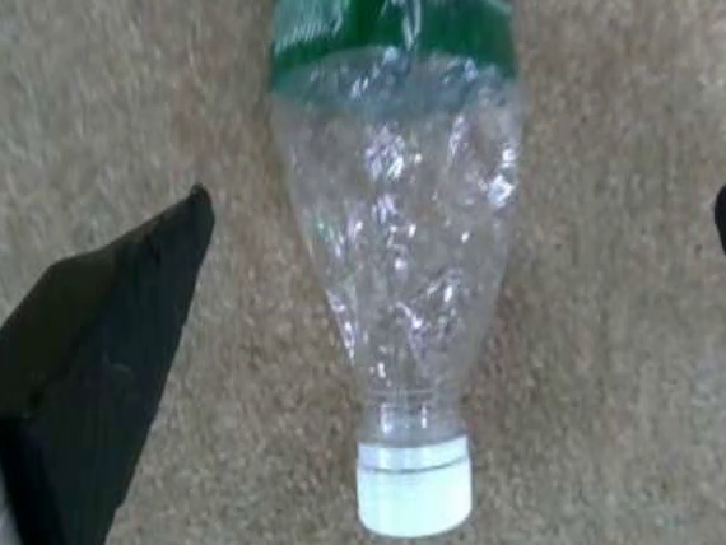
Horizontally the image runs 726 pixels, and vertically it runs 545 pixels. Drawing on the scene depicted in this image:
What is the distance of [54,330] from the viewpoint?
0.088 m

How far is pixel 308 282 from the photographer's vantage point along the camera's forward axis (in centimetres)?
19.7

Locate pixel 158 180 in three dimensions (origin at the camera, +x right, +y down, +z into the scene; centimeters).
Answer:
(-6.6, -2.3, 20.7)

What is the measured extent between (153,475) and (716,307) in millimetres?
176

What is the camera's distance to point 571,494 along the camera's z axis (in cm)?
18.1

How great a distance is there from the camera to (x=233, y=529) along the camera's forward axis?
0.654ft

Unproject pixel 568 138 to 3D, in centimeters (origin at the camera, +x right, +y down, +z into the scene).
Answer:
(6.4, -3.2, 18.4)

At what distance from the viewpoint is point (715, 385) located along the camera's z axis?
0.575ft

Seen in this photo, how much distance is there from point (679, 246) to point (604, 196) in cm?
2.5

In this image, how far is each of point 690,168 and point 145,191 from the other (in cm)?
17.3

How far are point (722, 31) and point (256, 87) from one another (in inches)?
5.86

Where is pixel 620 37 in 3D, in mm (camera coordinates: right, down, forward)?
(81, -55, 183)

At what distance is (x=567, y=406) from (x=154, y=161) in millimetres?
143

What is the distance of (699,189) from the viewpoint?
0.178m

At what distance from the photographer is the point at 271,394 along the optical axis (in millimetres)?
198

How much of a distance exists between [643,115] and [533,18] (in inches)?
1.62

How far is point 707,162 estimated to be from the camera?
0.584 ft

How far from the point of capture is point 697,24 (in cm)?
18.0
